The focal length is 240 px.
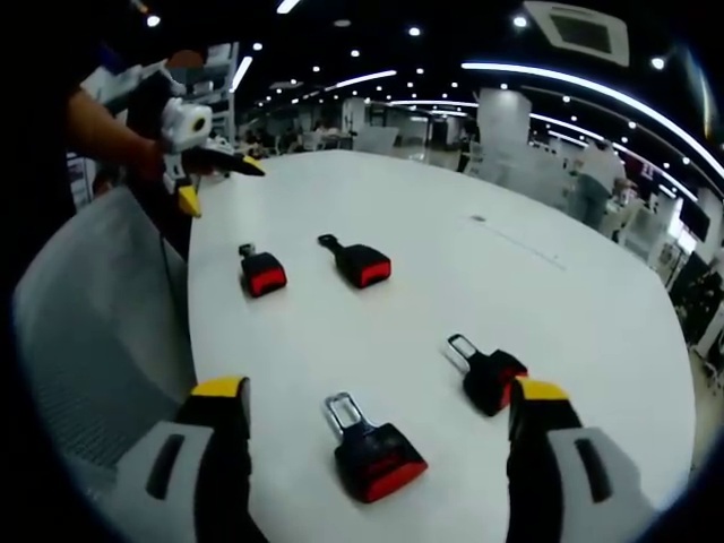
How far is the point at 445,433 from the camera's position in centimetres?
14.9

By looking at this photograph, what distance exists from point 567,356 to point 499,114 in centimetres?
542.9

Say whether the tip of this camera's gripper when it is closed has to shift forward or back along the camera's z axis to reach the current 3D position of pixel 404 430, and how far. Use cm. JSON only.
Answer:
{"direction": "forward", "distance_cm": 2.8}

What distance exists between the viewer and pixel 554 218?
65.8 centimetres

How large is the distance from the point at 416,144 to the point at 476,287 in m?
6.22

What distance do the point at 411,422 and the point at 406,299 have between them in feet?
0.49

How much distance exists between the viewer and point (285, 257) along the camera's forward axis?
0.35m

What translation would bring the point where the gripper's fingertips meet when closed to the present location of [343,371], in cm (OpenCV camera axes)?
(-2.7, 2.1, 7.1)

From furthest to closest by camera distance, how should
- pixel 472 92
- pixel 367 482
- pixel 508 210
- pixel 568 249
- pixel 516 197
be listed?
pixel 472 92
pixel 516 197
pixel 508 210
pixel 568 249
pixel 367 482

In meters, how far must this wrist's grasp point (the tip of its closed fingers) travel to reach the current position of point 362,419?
0.06

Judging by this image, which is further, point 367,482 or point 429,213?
point 429,213

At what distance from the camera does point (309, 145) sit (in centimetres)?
470.1

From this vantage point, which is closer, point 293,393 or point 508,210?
point 293,393

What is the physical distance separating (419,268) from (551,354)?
215mm

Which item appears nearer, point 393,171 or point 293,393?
point 293,393

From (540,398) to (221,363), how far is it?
244 millimetres

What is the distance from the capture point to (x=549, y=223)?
601 millimetres

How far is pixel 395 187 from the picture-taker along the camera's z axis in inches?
28.42

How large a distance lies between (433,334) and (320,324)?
0.12 metres

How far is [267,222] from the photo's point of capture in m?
0.46

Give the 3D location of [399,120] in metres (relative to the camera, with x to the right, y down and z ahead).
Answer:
(0.772, -4.019, 5.145)

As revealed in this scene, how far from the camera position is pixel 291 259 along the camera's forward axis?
13.46 inches

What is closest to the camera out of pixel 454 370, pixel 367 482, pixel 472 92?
pixel 367 482

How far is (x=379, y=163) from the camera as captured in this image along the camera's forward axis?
114.2 cm

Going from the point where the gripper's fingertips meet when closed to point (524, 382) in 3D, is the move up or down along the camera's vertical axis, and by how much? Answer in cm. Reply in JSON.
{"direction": "up", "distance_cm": 2.0}

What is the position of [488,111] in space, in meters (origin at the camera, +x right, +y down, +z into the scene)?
(2.505, -3.510, 3.690)

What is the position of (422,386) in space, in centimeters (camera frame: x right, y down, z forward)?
(4.5, 9.3, 18.6)
